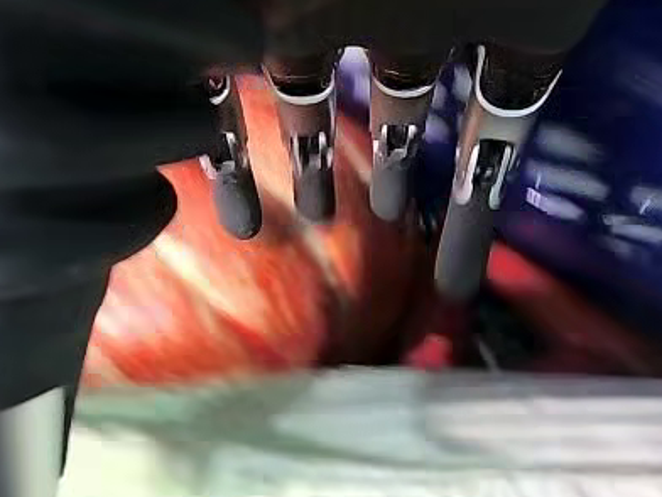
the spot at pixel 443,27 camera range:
7.8 cm
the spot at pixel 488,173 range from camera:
12.8 cm
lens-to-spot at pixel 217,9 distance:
5.5 cm
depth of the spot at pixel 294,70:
13.3 cm
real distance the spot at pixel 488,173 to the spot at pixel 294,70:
5.1 cm
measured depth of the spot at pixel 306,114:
14.7 cm
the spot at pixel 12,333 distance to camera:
5.8 cm
